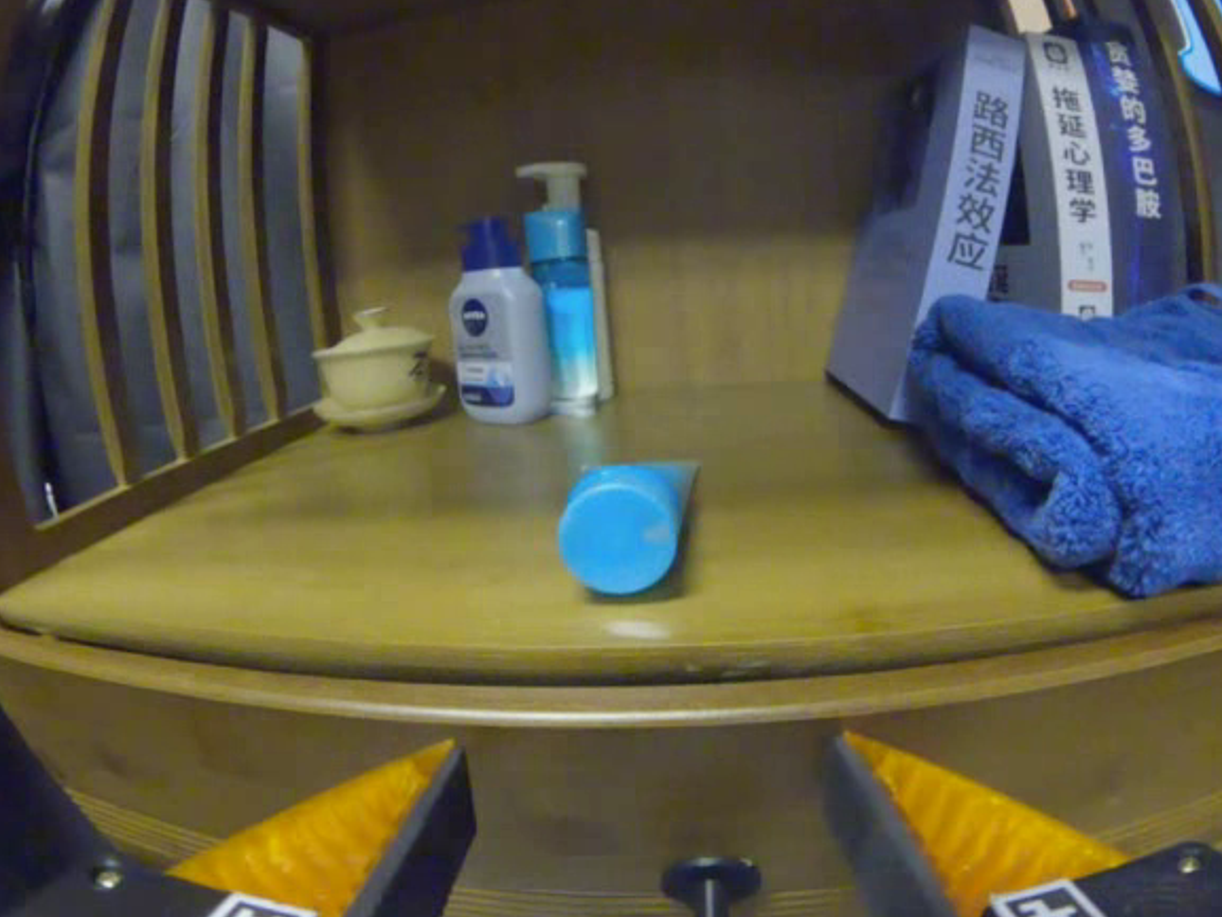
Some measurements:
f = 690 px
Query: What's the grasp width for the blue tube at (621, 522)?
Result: Approximately 1.2 inches
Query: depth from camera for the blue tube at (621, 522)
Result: Approximately 6.6 inches
